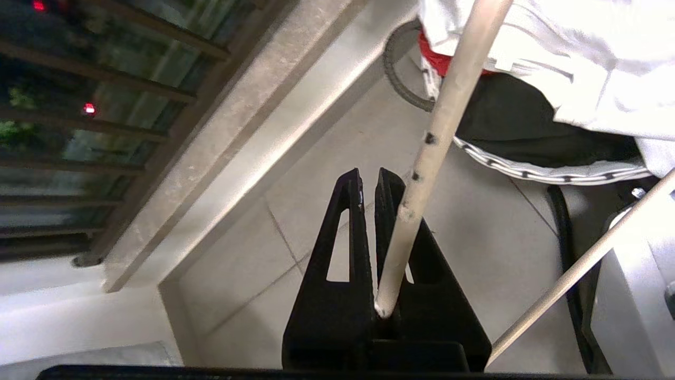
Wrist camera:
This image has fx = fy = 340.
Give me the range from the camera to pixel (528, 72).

40.0 cm

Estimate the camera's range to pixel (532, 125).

41.1 cm

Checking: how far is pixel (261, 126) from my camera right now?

81.2 cm

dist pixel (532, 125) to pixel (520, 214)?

34.9 cm

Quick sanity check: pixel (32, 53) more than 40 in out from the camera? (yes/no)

no

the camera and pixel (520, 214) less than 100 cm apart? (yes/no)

yes

